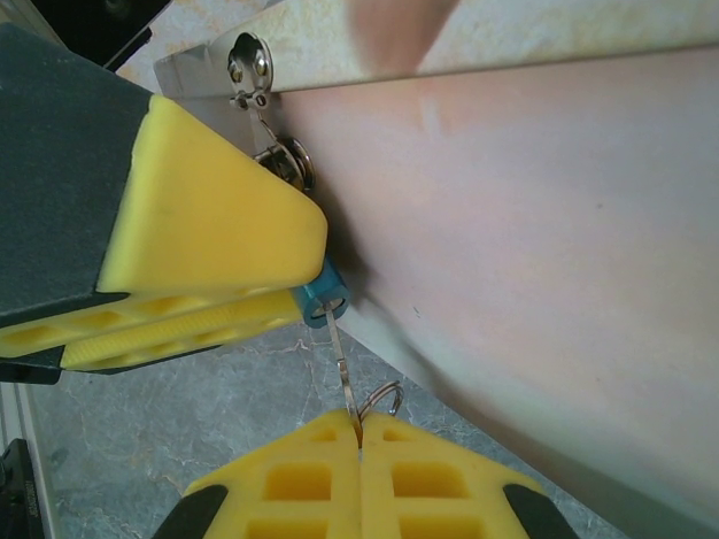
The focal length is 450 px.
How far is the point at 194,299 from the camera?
82 millimetres

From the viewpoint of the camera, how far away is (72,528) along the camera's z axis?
14.17 inches

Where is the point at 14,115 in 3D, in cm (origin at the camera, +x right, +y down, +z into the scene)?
(-5.7, -2.5, 7.3)

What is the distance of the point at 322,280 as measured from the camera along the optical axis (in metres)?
0.09

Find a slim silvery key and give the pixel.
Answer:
(345,374)

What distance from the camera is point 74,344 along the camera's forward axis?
3.77 inches

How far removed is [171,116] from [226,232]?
2.2 centimetres

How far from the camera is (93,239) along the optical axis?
0.07 meters

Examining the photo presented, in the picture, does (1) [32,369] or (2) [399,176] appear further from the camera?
(1) [32,369]

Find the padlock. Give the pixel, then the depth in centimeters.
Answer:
(324,295), 9.1 centimeters

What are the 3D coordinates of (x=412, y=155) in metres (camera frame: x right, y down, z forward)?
(0.008, -0.017, 0.066)

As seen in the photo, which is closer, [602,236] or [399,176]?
[602,236]

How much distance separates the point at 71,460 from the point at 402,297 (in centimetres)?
44.7

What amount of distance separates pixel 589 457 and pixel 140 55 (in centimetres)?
72.5

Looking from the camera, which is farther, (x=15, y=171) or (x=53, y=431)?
(x=53, y=431)

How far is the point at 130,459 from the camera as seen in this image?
14.00 inches

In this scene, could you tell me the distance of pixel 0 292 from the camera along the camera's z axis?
0.07 metres

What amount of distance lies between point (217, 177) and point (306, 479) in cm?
5.3

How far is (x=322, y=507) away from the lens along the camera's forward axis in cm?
6.0

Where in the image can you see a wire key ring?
[384, 398]
